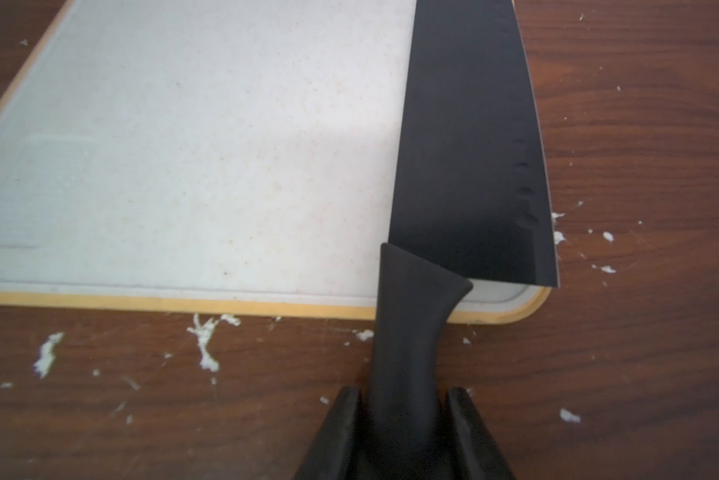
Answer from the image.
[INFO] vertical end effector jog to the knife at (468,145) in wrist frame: up 6.8 centimetres
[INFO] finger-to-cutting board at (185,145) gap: 14.3 centimetres
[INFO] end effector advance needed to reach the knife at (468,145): 6.9 centimetres
